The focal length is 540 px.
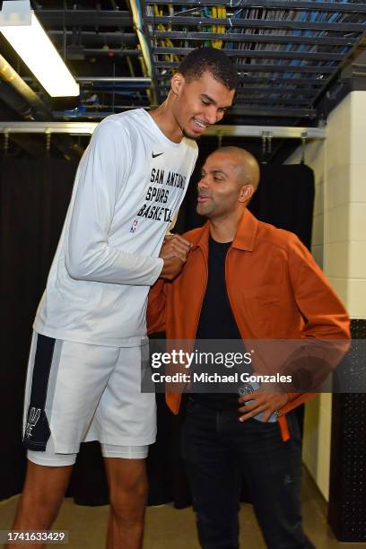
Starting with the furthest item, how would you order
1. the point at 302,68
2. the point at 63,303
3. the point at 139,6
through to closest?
the point at 302,68, the point at 139,6, the point at 63,303

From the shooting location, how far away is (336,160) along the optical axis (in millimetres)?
3115

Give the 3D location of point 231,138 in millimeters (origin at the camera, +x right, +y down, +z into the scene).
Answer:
(423, -1175, 4641)

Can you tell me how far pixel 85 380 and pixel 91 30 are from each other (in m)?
2.88

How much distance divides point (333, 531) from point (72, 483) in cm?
153

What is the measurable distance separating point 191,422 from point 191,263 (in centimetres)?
56

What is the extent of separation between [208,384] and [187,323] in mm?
219

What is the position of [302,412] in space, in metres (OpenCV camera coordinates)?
(0.71, 0.81, 3.17)

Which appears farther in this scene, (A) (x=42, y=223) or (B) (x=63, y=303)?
(A) (x=42, y=223)

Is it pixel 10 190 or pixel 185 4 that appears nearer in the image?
pixel 185 4

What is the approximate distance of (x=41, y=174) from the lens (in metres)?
3.18

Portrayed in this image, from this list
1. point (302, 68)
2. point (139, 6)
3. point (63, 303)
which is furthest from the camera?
point (302, 68)

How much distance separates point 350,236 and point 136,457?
5.65 ft

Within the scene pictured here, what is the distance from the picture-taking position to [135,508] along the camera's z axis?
5.94 feet

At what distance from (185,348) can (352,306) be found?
52.6 inches

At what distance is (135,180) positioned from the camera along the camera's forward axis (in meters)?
1.61

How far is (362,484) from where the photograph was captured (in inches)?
110

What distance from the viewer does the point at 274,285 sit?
5.82 feet

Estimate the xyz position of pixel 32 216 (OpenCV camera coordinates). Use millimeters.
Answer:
(-898, -346, 3209)

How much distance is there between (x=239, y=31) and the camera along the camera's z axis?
9.15ft

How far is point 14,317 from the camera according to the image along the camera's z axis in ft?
10.5

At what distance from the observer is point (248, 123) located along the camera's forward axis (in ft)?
15.6
